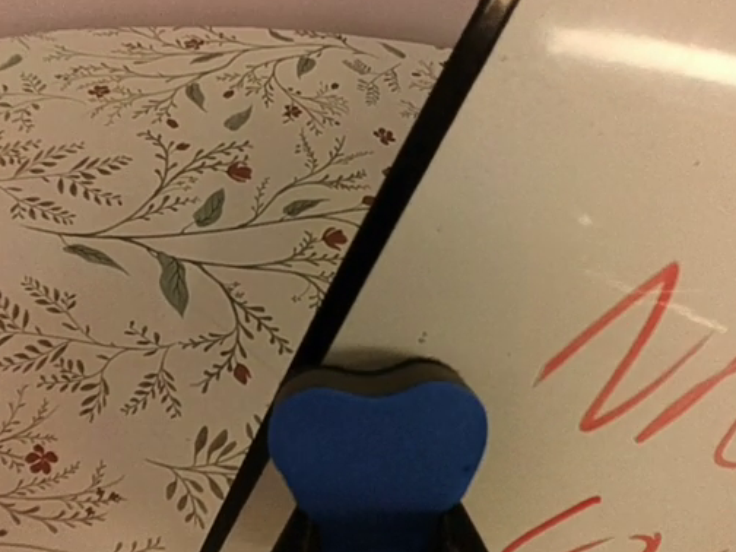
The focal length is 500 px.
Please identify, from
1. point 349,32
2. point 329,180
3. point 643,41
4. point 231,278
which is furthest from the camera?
point 349,32

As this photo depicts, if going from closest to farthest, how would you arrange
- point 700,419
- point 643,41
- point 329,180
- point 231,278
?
1. point 643,41
2. point 700,419
3. point 231,278
4. point 329,180

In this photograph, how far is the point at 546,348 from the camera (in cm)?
9.2

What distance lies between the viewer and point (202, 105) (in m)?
0.322

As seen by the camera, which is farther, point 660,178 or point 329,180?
point 329,180

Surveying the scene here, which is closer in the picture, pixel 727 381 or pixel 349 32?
pixel 727 381

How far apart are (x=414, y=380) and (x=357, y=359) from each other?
0.060 ft

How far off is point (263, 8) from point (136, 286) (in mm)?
283

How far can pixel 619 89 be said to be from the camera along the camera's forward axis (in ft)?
0.242

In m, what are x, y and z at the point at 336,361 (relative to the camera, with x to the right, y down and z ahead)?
(-0.006, 0.017, 0.099)

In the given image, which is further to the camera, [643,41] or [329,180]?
[329,180]

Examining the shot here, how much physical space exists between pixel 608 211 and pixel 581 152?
0.46 inches

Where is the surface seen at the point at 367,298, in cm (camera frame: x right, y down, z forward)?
(0.0, 0.4, 9.4)

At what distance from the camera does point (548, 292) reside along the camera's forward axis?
88 millimetres

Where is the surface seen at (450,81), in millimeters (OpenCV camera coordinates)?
(14, -33, 78)

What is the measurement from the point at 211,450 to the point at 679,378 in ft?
0.638

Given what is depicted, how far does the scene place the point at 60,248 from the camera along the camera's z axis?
238 mm

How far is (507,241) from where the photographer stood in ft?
0.282

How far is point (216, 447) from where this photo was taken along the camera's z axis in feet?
0.704

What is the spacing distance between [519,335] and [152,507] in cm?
18.3

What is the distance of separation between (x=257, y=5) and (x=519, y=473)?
1.374 ft

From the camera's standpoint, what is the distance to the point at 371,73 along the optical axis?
401 millimetres

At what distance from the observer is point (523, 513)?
10.7cm
